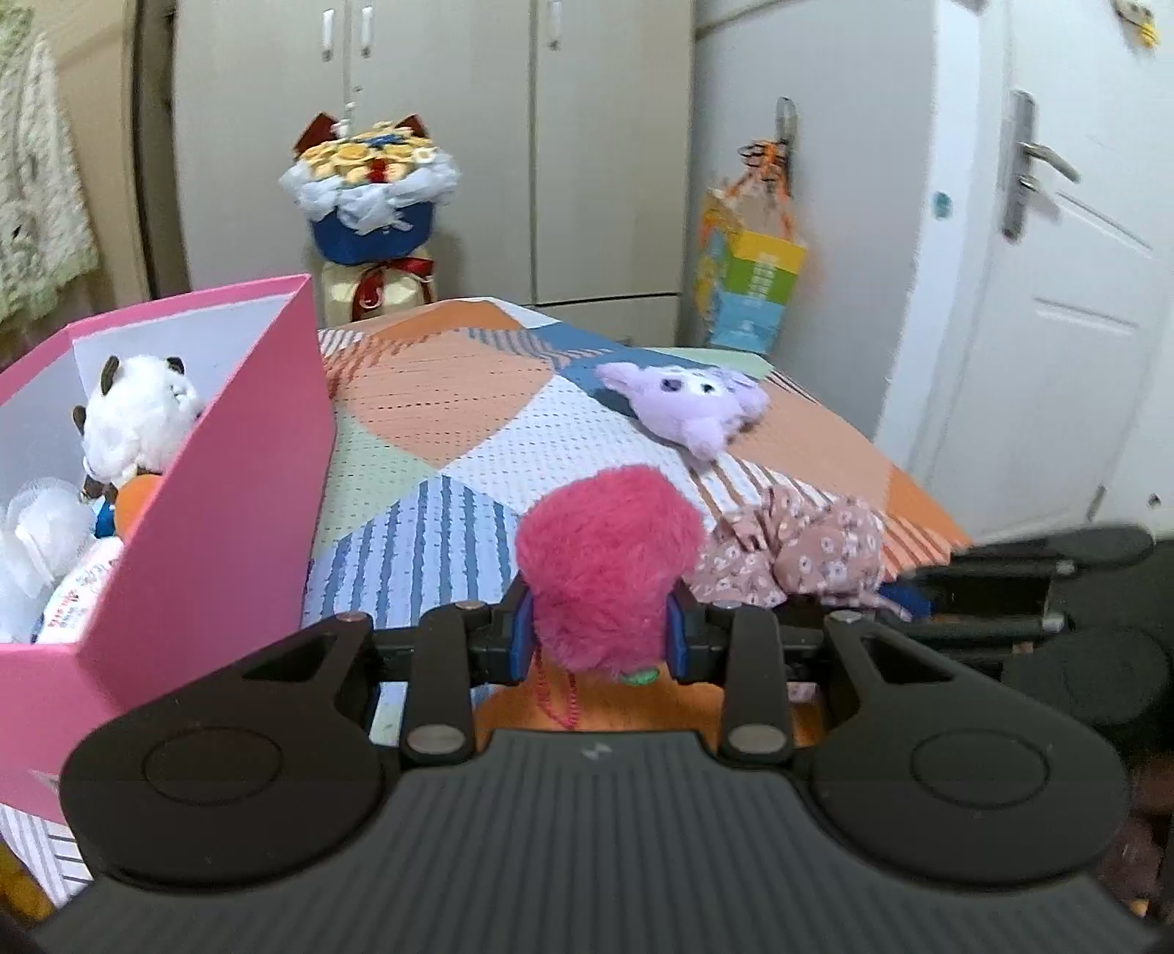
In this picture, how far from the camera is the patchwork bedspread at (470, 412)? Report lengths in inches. About 14.3in
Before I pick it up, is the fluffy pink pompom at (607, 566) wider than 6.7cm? No
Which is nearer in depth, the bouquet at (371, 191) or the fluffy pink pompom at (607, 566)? The fluffy pink pompom
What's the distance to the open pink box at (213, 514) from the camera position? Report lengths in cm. About 13.2cm
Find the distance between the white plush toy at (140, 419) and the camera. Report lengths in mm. About 198mm
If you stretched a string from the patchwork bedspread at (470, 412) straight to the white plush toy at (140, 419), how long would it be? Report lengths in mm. About 216mm
